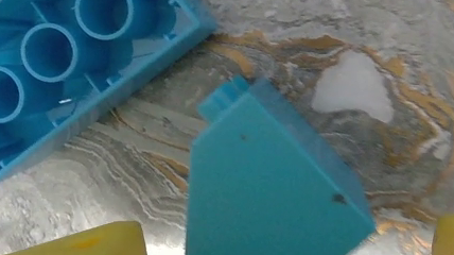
**Which would be closer to the fingertips, the tilted light blue sloped brick near 262,213 or the upturned blue brick near 60,43?**
tilted light blue sloped brick

